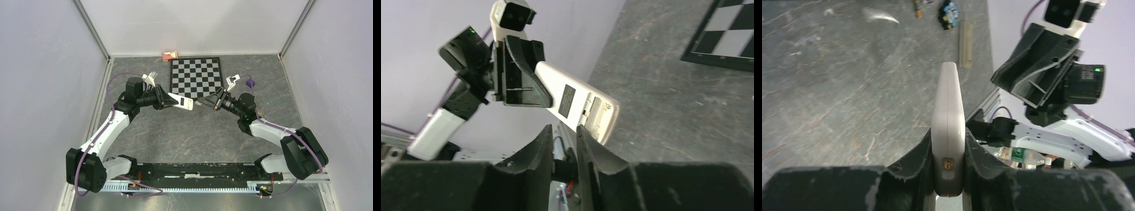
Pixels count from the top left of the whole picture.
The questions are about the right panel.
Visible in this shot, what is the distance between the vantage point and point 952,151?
9.4 centimetres

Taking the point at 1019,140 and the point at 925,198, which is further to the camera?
the point at 1019,140

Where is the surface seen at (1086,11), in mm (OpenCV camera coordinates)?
(174, -122, 242)

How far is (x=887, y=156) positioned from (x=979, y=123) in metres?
0.340

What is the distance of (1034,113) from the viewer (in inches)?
14.64

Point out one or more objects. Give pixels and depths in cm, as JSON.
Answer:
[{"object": "white remote", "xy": [948, 97], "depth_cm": 11.1}]

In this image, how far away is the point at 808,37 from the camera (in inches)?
9.31

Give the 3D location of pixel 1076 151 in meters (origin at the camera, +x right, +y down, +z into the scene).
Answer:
(0.317, 0.117, 0.481)

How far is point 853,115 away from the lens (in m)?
0.296

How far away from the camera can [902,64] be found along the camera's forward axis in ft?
1.222

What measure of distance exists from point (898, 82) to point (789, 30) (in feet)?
0.579

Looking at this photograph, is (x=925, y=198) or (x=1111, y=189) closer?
(x=1111, y=189)

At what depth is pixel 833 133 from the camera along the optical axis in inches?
10.68

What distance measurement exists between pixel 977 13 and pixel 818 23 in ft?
1.651

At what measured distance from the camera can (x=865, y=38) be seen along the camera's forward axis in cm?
30.2

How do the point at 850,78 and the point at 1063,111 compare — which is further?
the point at 1063,111

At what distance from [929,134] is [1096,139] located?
43.5 cm

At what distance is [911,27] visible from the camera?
0.383 metres
